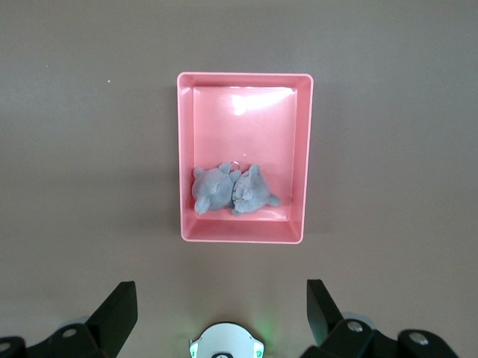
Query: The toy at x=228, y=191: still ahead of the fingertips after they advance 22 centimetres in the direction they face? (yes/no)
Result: Yes.
